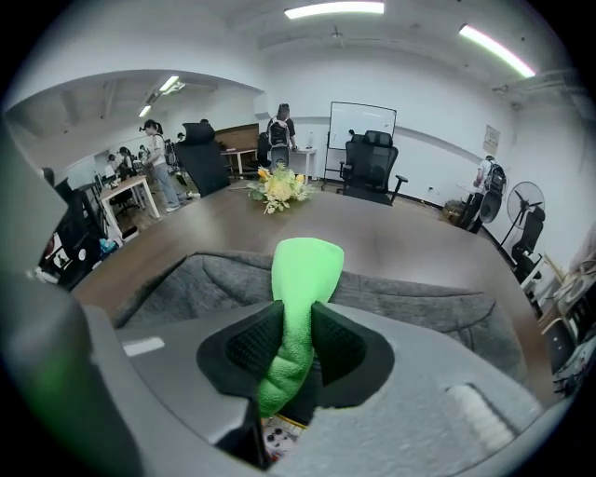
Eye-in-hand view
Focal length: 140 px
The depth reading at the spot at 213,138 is 987 mm.
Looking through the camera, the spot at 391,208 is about 441 mm away.
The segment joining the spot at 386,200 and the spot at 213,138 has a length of 1788 mm.
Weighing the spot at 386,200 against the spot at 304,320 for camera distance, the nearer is the spot at 304,320.
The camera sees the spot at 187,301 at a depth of 121 mm.
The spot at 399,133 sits 2063 mm from the camera.
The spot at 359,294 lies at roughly 129 mm from the camera.
